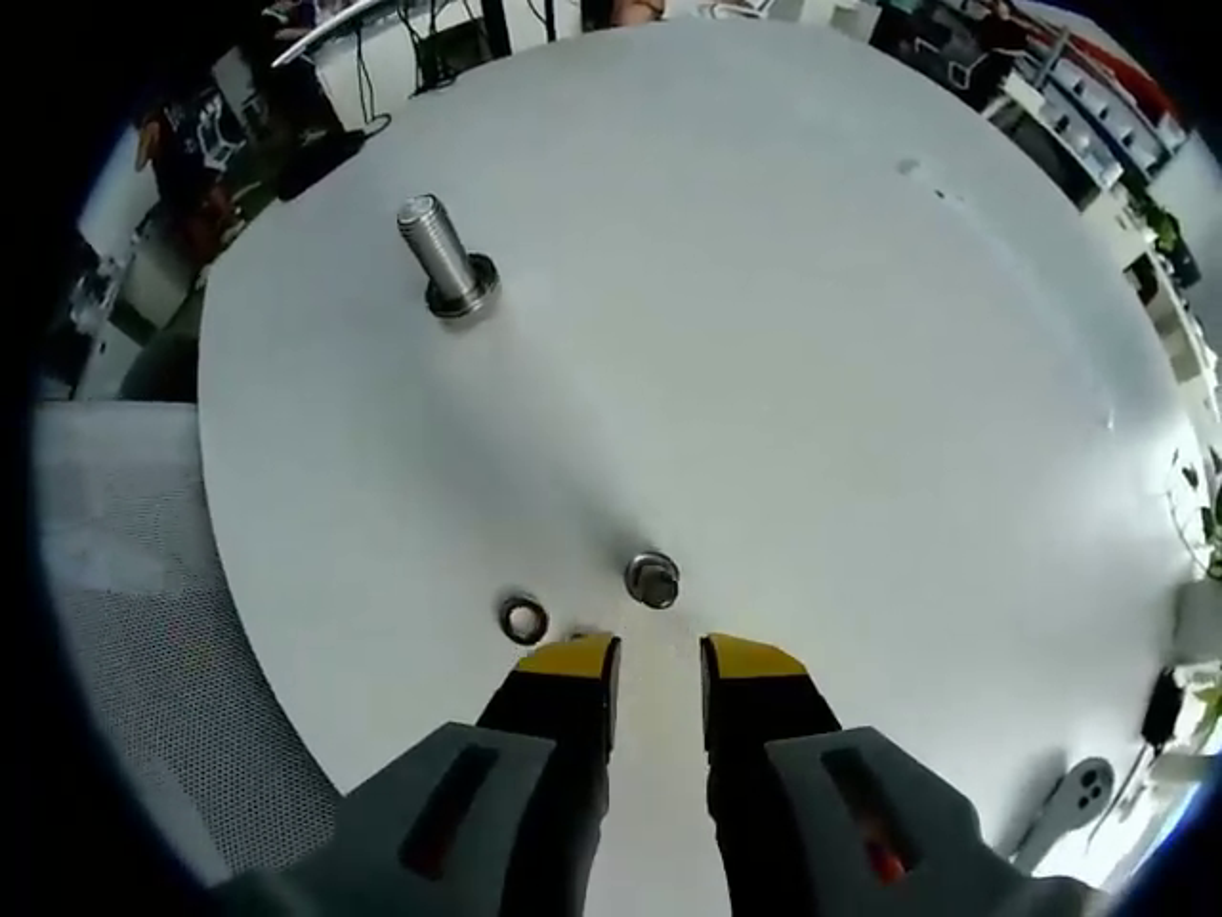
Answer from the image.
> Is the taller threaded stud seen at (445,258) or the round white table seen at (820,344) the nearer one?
Going with the taller threaded stud.
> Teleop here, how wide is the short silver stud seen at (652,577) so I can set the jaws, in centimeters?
Approximately 2 cm.
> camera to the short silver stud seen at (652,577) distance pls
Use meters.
Somewhere near 0.14 m.
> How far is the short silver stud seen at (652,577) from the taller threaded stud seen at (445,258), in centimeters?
About 14 cm, straight-line.
